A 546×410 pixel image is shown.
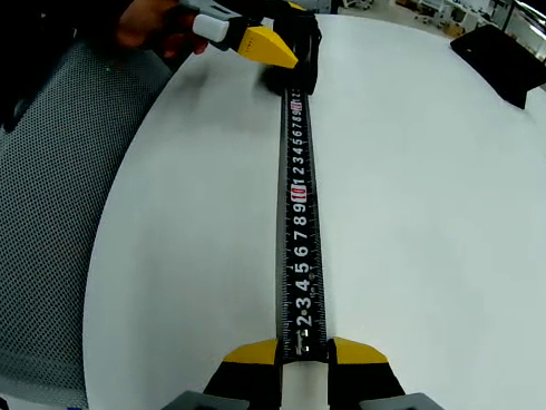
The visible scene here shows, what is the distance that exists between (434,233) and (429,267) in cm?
2.7

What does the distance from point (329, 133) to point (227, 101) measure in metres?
0.12

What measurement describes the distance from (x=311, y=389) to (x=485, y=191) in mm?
210

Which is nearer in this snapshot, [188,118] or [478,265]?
[478,265]

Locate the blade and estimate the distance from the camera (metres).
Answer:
[300, 218], 0.146 metres

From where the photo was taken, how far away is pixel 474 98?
0.22 meters

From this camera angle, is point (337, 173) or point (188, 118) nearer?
point (337, 173)

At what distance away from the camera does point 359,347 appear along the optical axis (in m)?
0.08

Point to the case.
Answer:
(291, 71)

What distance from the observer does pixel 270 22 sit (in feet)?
1.30

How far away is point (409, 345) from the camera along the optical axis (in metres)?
0.10

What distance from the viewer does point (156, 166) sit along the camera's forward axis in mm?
203

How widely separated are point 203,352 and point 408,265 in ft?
0.47

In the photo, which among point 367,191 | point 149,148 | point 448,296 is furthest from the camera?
point 149,148

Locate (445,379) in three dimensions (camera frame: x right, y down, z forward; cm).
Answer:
(10.4, 11.0, 8.7)

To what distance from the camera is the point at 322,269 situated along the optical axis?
0.417 ft

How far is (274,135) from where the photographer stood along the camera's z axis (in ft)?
0.66

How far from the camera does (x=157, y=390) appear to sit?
0.353 ft

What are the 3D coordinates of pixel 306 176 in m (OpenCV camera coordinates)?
(0.024, -0.020, 0.164)
